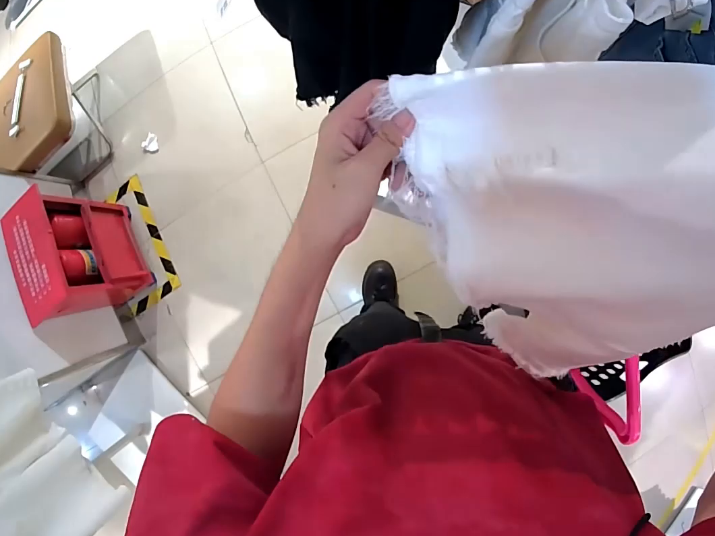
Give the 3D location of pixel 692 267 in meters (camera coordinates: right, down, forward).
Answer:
(0.197, -0.003, 0.187)

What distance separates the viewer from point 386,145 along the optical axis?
272mm

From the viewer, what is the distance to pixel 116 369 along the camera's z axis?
1.51 m

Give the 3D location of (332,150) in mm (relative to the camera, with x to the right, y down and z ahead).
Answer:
(-19, -80, 277)

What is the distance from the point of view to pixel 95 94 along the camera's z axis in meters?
1.49

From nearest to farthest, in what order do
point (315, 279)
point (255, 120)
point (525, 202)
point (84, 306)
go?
1. point (525, 202)
2. point (315, 279)
3. point (84, 306)
4. point (255, 120)

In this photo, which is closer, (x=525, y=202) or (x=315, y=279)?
(x=525, y=202)

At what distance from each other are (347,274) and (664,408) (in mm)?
1424

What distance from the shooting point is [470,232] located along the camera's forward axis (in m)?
0.27

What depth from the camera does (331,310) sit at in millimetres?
1463

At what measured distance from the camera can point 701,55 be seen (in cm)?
23.0

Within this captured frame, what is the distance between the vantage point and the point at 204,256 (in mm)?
1499

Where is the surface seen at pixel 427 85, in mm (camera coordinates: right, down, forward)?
(38, -109, 226)

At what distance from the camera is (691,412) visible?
1.31 m

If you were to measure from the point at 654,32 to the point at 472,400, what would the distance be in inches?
17.24

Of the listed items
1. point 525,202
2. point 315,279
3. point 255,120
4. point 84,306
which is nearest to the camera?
point 525,202

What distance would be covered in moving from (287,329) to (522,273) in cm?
18.2

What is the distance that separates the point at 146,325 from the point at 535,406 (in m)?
1.59

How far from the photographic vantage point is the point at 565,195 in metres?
0.22

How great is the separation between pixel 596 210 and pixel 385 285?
115.6 centimetres

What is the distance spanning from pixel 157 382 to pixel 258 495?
1505 millimetres

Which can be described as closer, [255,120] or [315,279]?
[315,279]
